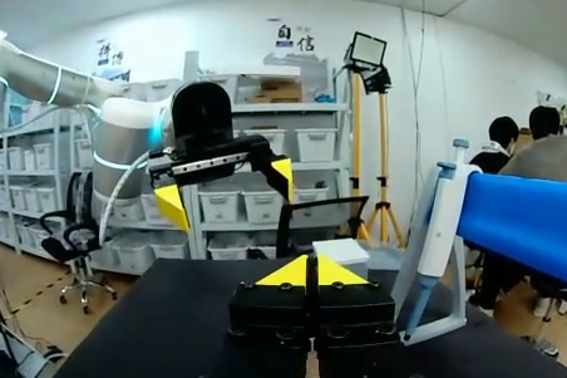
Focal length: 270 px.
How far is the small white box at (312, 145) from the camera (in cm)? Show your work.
Real size: about 25.8 cm
Edges: (299, 145), (335, 145)
Apparent size = 335 - 299 = 36 px
Depth = focal length * real size / apparent size = 270 * 25.8 / 36 = 193.5 cm
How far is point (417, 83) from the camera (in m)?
2.548
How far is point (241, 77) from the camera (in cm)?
188.7
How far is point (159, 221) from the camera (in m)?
1.678
